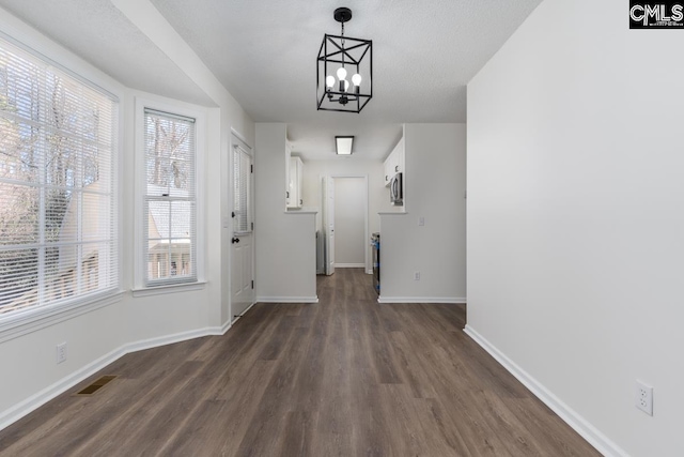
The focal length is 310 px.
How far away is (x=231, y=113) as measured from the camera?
3412 millimetres

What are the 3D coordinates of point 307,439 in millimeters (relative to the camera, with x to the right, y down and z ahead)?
(-175, 1063, 1581)

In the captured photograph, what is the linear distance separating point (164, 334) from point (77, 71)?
217 centimetres

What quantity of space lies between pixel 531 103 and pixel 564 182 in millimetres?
656

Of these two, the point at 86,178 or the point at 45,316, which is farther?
the point at 86,178

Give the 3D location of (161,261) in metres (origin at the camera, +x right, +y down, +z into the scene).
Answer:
(-1.64, 0.30, 2.86)

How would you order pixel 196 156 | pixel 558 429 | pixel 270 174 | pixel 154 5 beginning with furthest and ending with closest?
pixel 270 174 → pixel 196 156 → pixel 154 5 → pixel 558 429

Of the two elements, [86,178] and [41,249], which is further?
[86,178]

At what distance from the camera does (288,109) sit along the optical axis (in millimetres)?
3822

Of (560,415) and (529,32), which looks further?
(529,32)

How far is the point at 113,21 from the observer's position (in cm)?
179

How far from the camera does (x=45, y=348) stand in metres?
1.93

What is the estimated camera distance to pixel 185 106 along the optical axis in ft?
9.70

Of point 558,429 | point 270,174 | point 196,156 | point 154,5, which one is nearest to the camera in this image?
point 558,429

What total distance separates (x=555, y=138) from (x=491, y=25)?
1008 mm

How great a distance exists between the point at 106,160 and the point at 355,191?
5.69 metres

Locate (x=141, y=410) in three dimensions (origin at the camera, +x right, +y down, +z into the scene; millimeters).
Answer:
(-1170, 1061, 1829)

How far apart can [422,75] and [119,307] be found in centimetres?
338

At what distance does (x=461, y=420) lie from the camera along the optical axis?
5.69ft

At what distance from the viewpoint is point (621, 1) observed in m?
1.41

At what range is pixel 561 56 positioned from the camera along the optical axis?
1.79 m

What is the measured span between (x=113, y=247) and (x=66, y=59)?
1353 millimetres

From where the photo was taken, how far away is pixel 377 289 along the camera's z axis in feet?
15.8
